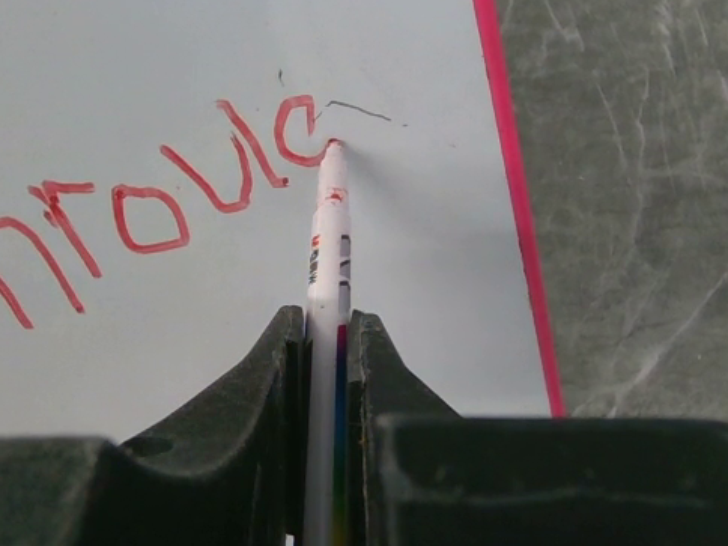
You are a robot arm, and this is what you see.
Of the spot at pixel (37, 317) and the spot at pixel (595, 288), the spot at pixel (37, 317) is higher.
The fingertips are 8.5 in off the table.
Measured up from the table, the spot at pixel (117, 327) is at 6.5 in.
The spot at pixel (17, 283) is 7.3 in above the table.
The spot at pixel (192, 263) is 6.9 in above the table.
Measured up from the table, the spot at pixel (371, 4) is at 8.6 in.
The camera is 14.3 in above the table.
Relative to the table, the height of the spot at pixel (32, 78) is 8.9 in.
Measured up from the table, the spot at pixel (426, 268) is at 5.8 in.
